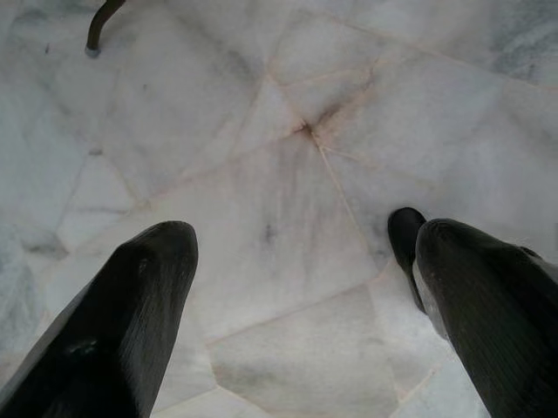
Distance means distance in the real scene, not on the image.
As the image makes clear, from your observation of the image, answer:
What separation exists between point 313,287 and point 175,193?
1.117 feet

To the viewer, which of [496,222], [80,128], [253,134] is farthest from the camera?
[80,128]

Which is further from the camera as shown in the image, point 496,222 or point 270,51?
point 270,51

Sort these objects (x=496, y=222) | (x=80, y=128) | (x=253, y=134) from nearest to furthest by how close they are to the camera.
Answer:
(x=496, y=222) → (x=253, y=134) → (x=80, y=128)

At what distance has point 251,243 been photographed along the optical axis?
701 millimetres

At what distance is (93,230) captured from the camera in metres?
0.784

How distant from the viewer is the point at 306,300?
677 mm

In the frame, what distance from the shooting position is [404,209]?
2.123 ft

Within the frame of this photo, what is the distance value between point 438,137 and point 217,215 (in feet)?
1.465

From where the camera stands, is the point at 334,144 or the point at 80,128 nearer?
the point at 334,144

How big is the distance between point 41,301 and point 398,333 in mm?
779

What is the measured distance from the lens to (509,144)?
627 mm

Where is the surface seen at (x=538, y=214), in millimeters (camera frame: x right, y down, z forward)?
(443, 9, 610)

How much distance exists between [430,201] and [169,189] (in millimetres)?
515

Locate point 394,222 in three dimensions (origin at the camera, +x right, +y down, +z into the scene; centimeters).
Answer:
(20.3, 2.4, 64.2)

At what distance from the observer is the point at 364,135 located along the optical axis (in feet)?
2.210

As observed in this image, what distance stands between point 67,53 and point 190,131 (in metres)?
0.403

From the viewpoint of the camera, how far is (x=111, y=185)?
78.1 centimetres

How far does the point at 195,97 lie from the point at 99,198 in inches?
12.23

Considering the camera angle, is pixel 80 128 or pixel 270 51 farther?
pixel 80 128

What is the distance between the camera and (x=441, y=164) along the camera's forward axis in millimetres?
644

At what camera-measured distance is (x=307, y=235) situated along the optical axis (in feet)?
2.235

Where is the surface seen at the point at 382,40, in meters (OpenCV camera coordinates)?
(0.193, -0.327, 0.681)
